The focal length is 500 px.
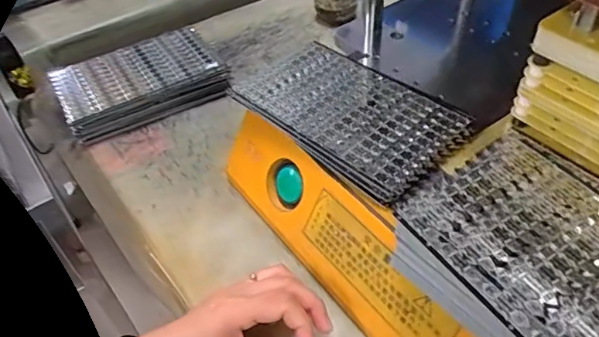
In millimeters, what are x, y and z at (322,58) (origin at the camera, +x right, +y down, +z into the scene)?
(24, -114, 522)

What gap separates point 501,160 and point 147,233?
0.336 meters

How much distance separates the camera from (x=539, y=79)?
346 mm

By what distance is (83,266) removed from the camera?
80.3 cm

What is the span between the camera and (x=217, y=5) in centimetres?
84.9

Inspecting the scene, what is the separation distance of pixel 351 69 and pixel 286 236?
179 mm

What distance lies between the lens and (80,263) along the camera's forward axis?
0.798 meters

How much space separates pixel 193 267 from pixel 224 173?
0.108m

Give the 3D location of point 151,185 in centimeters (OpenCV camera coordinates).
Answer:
(-15.9, 1.8, 54.1)

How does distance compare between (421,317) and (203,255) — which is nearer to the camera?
(421,317)

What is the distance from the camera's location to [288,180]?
478 millimetres

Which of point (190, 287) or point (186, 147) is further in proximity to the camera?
point (186, 147)

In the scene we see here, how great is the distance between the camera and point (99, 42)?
2.575 feet

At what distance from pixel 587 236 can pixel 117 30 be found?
0.714m

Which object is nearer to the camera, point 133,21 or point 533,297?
point 533,297

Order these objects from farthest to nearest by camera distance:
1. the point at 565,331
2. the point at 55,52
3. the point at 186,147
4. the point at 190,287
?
the point at 55,52, the point at 186,147, the point at 190,287, the point at 565,331

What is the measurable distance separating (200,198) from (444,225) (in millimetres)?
288

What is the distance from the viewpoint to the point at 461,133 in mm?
437

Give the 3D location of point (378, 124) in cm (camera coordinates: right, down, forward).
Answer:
(7.0, -3.9, 44.6)

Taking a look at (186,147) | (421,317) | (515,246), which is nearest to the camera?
(515,246)

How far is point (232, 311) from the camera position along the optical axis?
0.368 m

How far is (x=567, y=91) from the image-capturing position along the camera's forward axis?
337mm

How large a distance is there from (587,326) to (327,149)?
0.767 ft
